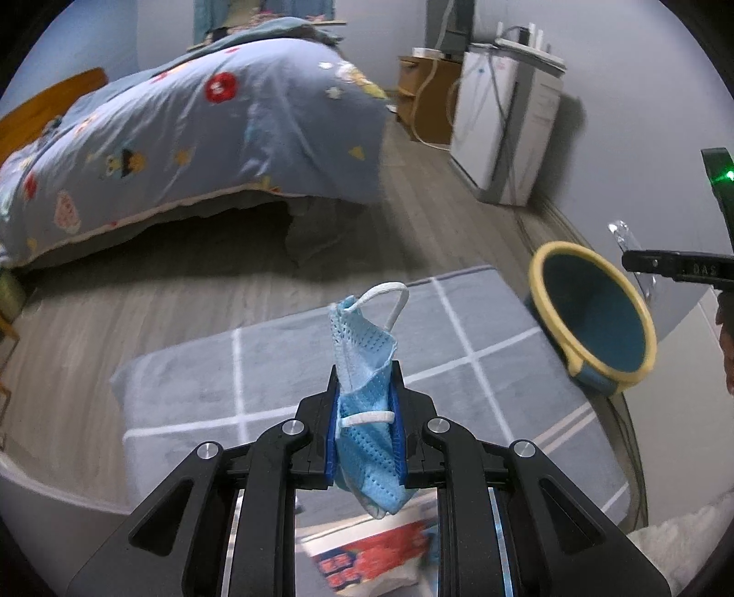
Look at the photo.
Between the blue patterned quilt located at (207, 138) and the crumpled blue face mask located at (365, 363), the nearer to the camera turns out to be the crumpled blue face mask.
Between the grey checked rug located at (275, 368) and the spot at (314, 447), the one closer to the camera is the spot at (314, 447).
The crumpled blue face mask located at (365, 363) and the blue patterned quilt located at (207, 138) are 24.3 inches apart.
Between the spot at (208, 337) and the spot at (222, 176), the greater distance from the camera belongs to the spot at (222, 176).
